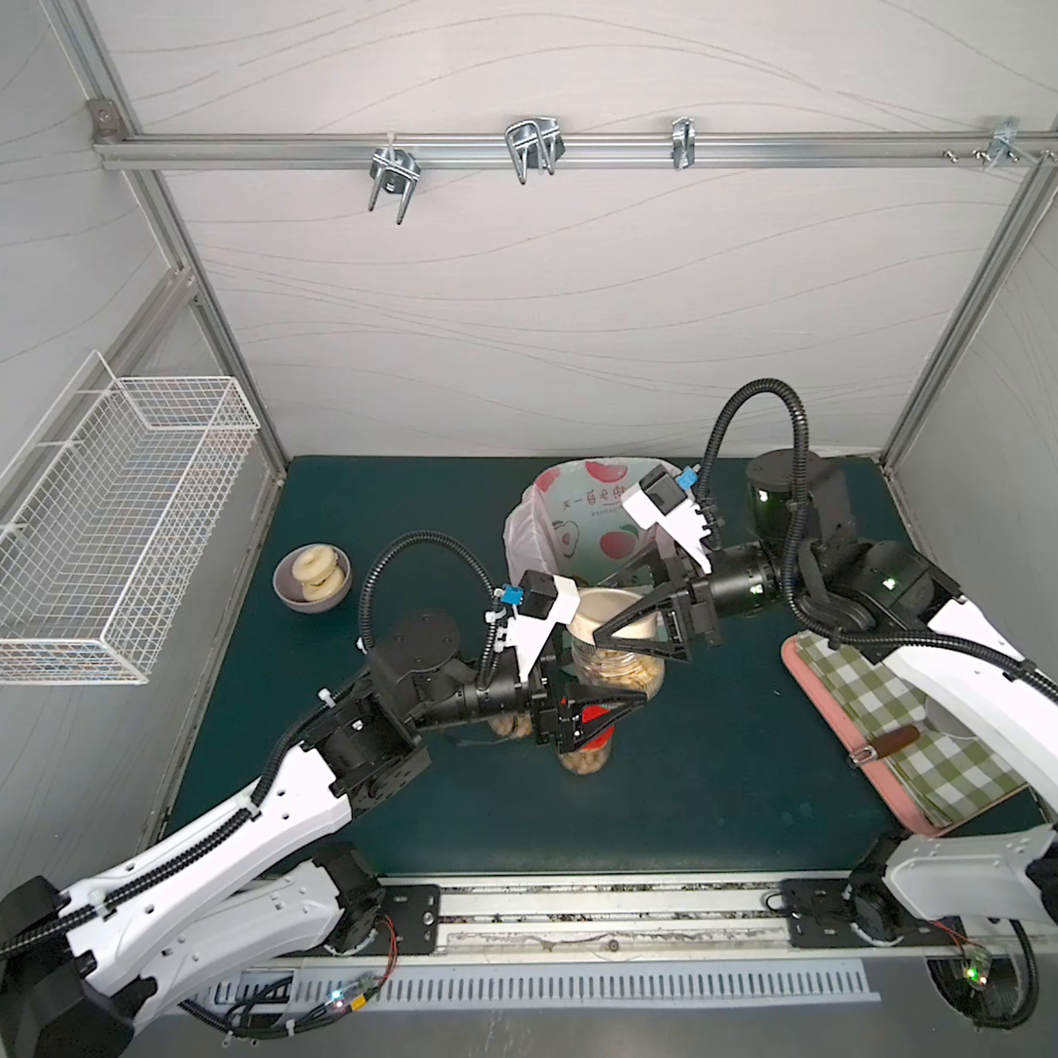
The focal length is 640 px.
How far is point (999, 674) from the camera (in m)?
0.442
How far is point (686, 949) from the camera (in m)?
0.735
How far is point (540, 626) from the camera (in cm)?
54.5
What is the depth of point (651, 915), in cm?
76.5
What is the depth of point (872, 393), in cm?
116.4
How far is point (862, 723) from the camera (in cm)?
90.5
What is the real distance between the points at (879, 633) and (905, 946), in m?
0.498
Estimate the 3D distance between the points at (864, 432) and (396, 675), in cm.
106.9
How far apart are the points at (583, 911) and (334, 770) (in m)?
0.429
